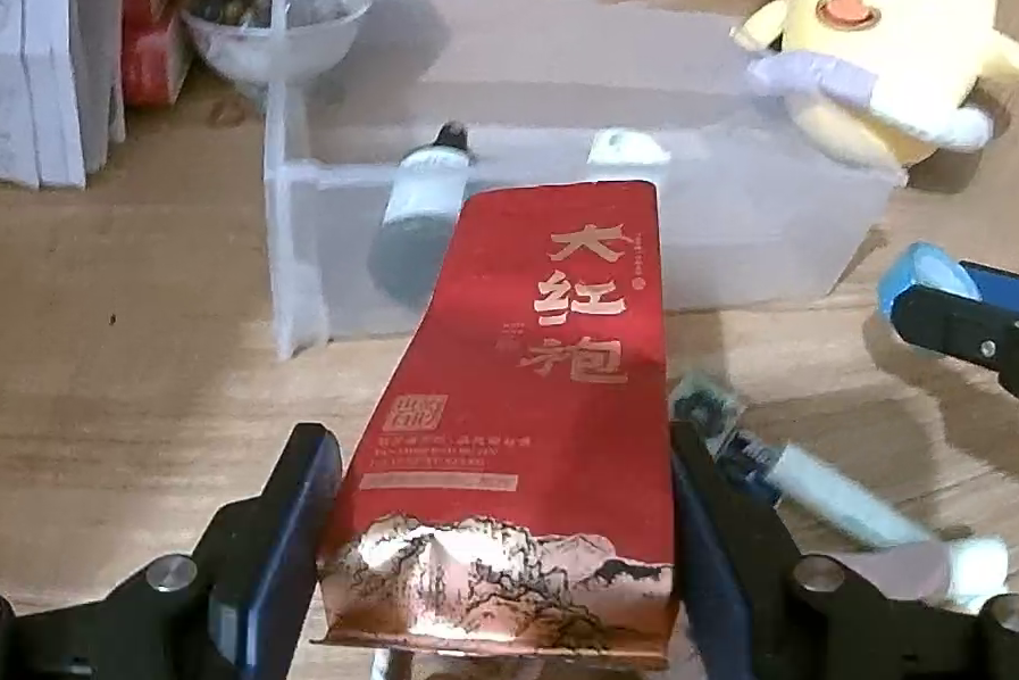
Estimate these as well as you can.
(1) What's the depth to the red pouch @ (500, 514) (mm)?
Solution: roughly 98 mm
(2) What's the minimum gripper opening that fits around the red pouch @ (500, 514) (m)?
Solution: roughly 0.051 m
